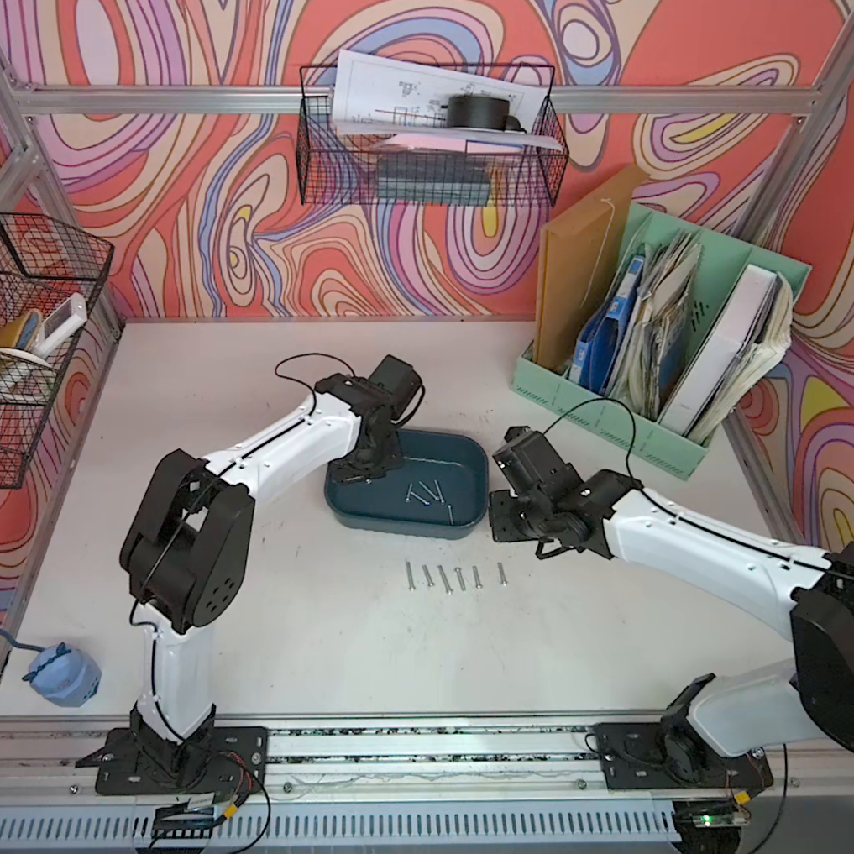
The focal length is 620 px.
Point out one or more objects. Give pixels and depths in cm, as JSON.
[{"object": "stack of papers in organizer", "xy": [668, 263], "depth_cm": 95.1}, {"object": "white binder", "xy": [746, 310], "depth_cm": 87.3}, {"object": "brown cardboard folder", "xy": [576, 249], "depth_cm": 89.0}, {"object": "green file organizer box", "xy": [660, 334], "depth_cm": 91.2}, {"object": "blue folder", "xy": [597, 352], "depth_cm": 99.6}]
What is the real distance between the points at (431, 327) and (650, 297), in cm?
45.7
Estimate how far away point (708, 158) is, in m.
1.01
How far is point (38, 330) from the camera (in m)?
0.78
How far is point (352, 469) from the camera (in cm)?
83.3
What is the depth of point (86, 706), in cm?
79.8
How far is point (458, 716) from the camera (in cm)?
80.7
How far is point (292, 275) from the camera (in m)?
1.19
